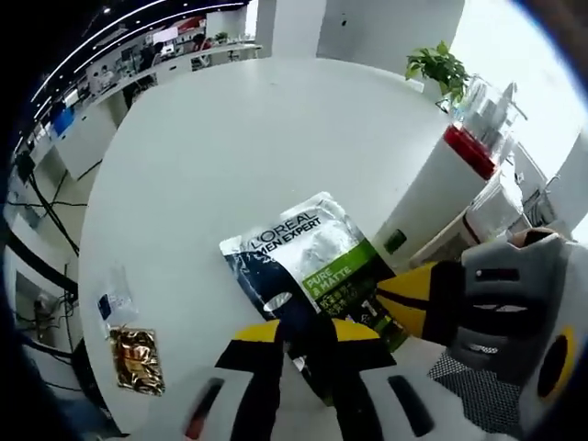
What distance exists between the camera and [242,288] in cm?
14.2

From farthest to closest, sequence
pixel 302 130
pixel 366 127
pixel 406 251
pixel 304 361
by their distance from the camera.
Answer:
1. pixel 366 127
2. pixel 302 130
3. pixel 406 251
4. pixel 304 361

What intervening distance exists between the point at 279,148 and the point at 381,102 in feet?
1.28

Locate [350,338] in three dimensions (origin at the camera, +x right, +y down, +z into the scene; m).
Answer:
(0.022, 0.051, 0.081)

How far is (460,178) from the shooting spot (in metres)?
0.08

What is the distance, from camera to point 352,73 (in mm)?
609

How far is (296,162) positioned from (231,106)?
223 mm

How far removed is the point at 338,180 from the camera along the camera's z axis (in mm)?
216

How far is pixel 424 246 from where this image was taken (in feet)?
0.46

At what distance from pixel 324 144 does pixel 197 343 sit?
273 mm

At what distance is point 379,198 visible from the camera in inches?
8.24

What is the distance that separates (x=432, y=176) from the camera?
9.4 centimetres

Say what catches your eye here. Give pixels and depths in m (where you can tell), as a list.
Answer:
- green potted plant (439, 66)
- red band (471, 152)
- round white table (230, 156): 0.220 m
- blue label (106, 305)
- small gold foil sachet (136, 360)

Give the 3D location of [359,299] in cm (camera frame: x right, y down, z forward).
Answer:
(4.5, 5.5, 14.5)

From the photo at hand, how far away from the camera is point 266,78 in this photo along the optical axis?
0.42 meters

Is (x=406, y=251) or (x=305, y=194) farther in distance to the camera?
(x=305, y=194)

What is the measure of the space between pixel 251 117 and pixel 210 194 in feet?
0.59

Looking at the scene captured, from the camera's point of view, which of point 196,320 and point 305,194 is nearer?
point 196,320
